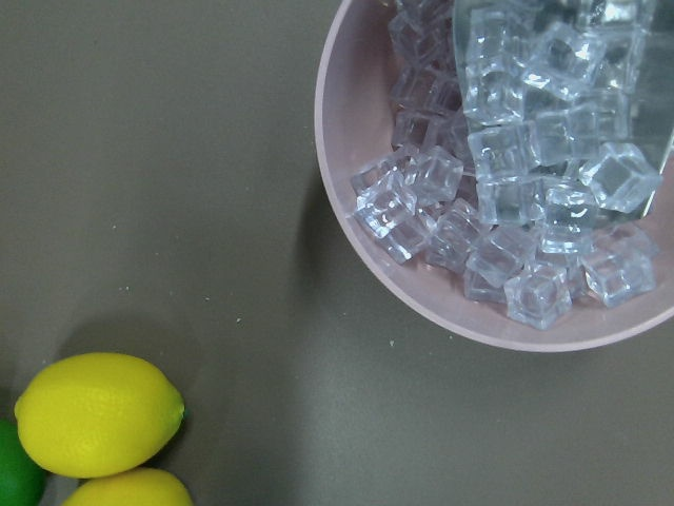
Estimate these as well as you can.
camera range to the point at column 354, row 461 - 12.5 in
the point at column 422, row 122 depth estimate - 10.6 in
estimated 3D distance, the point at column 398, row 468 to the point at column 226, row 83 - 10.6 in
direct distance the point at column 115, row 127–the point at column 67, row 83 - 1.6 in
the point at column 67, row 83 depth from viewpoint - 12.0 in
